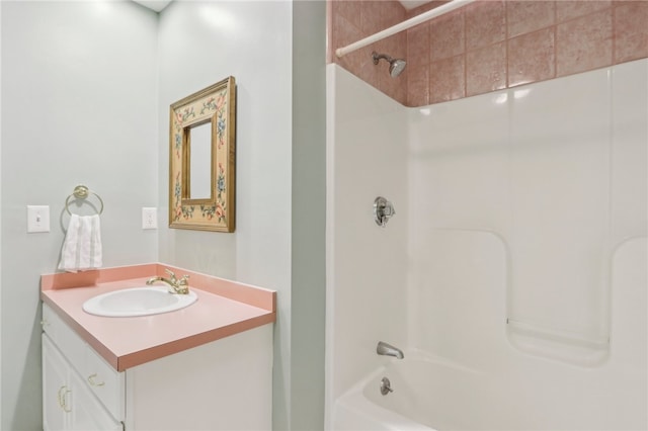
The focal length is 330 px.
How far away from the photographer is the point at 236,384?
1.16 meters

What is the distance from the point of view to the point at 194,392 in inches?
41.4

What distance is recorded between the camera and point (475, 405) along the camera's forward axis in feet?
5.33

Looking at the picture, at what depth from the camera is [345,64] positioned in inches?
56.3

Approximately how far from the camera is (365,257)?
5.00 ft

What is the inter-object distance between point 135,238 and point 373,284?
1347 mm

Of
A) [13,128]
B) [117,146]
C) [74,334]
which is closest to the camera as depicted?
[74,334]

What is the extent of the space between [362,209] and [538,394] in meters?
1.13

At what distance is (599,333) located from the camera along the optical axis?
1.39 metres

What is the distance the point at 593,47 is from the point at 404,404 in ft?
5.95

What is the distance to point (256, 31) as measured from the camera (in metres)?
1.33

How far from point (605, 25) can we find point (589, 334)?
1285mm

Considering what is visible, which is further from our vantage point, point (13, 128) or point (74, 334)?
point (13, 128)

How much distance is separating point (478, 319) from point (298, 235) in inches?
42.1

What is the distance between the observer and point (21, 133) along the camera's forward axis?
59.3 inches

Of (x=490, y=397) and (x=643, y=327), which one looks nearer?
(x=643, y=327)

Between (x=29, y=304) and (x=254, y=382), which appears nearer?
(x=254, y=382)

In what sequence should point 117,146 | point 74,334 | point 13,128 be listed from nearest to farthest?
point 74,334, point 13,128, point 117,146

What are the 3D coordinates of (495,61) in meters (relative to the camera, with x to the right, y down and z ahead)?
(0.84, -0.76, 1.64)

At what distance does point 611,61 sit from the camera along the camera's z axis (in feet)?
4.47

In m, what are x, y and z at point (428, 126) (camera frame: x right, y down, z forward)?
(0.58, -0.49, 1.83)

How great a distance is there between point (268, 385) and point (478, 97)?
5.34 feet

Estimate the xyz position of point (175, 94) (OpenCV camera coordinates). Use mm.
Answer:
(-802, -654, 1807)
